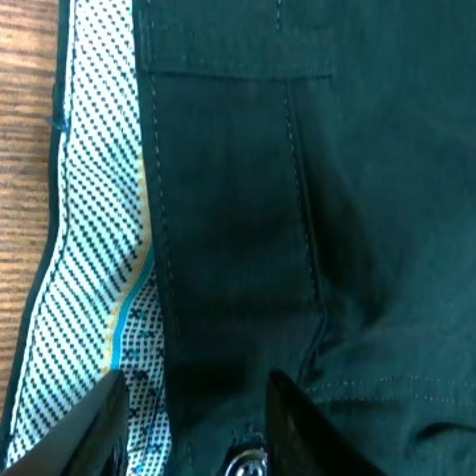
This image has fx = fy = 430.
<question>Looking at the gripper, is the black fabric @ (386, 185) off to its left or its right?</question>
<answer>Pretty sure it's right.</answer>
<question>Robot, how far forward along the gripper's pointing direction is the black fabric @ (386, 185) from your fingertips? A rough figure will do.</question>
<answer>About 6 centimeters, forward only.</answer>
